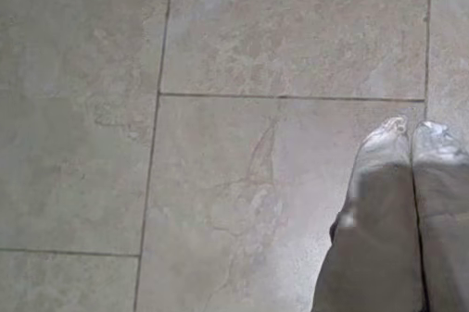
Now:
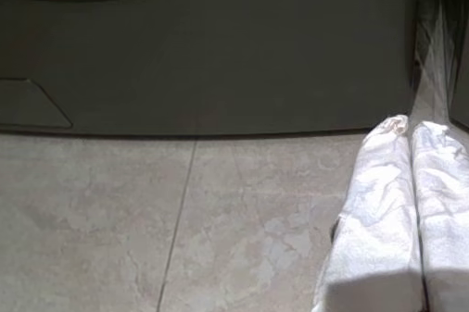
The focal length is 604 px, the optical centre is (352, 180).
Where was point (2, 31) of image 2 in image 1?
out of view
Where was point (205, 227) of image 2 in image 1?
out of view
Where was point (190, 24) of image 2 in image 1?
out of view
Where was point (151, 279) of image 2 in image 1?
out of view
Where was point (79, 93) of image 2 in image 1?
out of view
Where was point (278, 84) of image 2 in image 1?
out of view
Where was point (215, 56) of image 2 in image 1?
out of view
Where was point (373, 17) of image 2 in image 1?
out of view
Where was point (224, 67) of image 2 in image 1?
out of view
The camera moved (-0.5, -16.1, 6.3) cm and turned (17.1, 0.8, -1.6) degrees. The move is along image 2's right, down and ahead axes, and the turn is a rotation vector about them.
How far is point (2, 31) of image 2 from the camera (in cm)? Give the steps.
Same point in image 1: out of view, so can't triangulate
Depth ≈ 67.7 cm
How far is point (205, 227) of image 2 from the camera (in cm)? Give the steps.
Same point in image 1: out of view, so can't triangulate
Depth ≈ 83.0 cm
